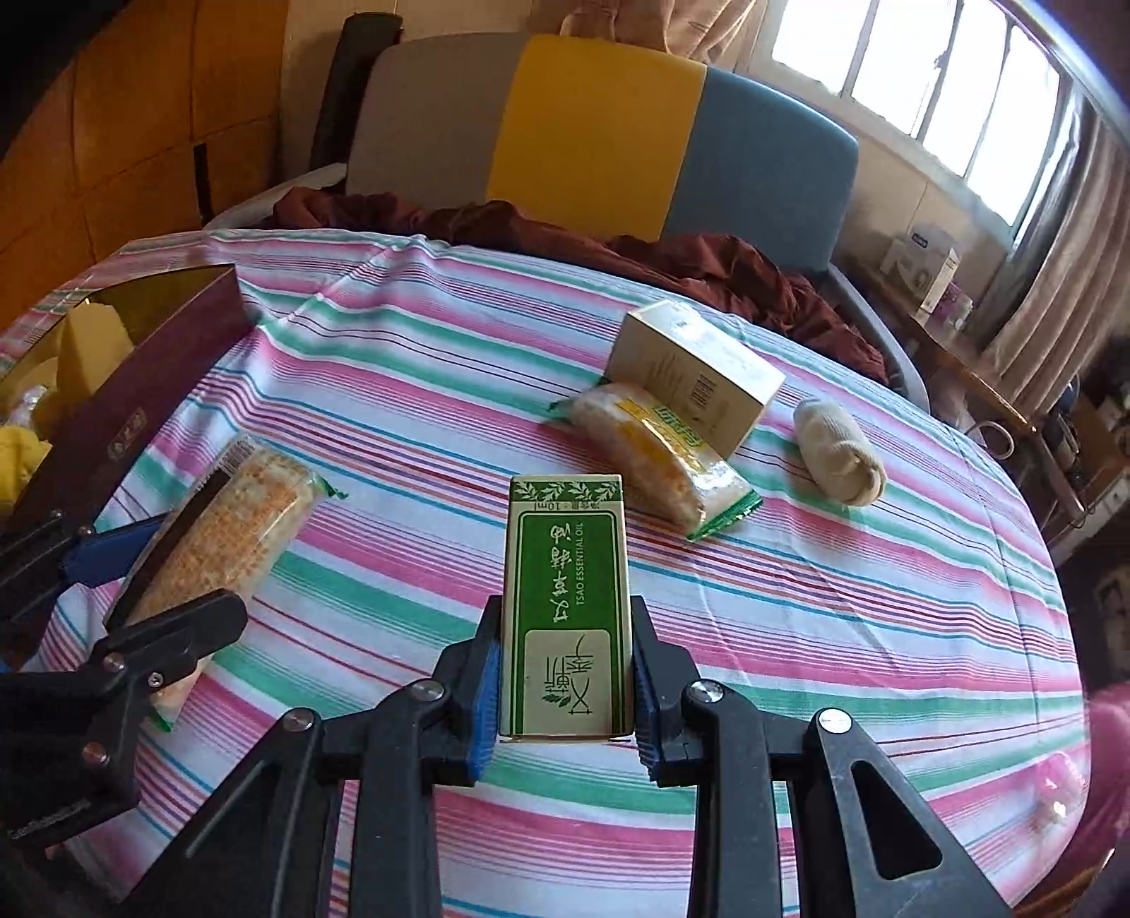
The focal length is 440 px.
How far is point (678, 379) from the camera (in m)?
0.237
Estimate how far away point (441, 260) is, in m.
0.342
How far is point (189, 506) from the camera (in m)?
0.106
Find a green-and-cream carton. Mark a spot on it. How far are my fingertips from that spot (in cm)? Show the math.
Where the fingertips would meet: pixel (565, 613), depth: about 12.9 cm
Green-and-cream carton: pixel (566, 615), depth: about 10.1 cm
Forward = object depth - fingertip depth = 10.1 - 12.9 = -2.8 cm
Right of the fingertips: about 0.0 cm
Down from the fingertips: about -0.8 cm
Straight-line distance = sqrt(forward^2 + right^2 + down^2) = sqrt((-2.8)^2 + 0.0^2 + (-0.8)^2) = 2.9 cm
